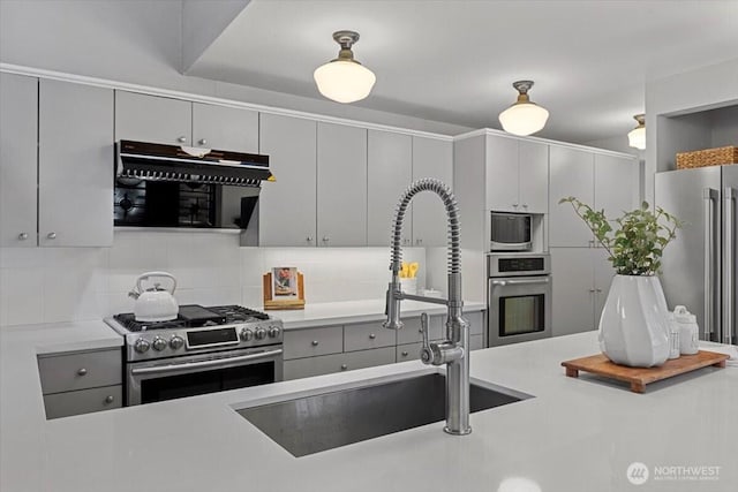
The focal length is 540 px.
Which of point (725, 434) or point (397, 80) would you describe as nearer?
point (725, 434)

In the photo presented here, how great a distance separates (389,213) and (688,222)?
1.84 metres

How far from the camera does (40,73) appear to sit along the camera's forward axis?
260 centimetres

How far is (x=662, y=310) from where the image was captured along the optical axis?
5.42 ft

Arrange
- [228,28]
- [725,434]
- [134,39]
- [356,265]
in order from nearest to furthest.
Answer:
[725,434] → [228,28] → [134,39] → [356,265]

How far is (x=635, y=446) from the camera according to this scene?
3.80 ft

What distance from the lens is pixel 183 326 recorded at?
2.70 m

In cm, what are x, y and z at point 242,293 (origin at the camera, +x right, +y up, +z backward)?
(-81, -30, -349)

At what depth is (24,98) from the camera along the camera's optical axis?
256 centimetres

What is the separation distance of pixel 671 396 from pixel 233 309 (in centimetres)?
240

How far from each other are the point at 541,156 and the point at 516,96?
2.20ft

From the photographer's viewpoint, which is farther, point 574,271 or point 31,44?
point 574,271

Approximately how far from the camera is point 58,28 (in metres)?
2.94

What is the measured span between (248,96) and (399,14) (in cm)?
141

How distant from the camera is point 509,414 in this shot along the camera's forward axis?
4.48 ft

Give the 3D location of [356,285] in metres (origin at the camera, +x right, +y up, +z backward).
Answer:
(-0.09, -0.29, -3.98)

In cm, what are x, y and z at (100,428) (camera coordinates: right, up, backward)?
(-62, -42, -125)

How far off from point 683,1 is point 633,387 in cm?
173

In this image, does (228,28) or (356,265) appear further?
(356,265)

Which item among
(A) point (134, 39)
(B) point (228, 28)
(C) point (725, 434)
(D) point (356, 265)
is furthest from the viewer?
(D) point (356, 265)

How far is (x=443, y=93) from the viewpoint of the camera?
3682mm

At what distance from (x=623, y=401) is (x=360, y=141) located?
2.55 m

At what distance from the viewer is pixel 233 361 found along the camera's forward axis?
2734 mm
